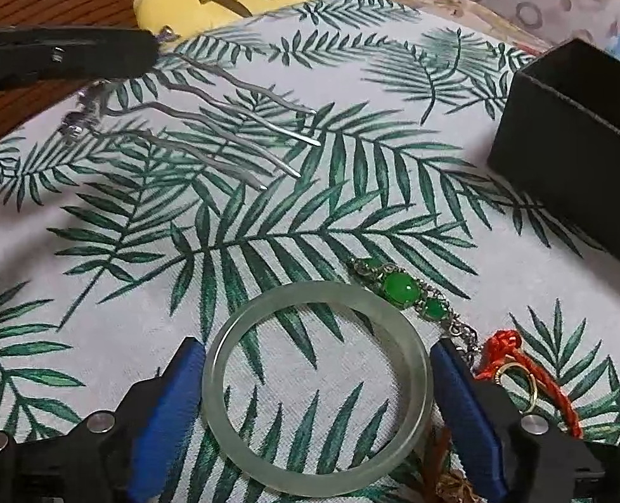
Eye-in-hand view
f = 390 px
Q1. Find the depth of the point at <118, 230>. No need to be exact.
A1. 16 centimetres

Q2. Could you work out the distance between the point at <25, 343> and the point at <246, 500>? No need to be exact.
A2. 11 centimetres

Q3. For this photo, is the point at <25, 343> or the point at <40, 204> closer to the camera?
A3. the point at <25, 343>

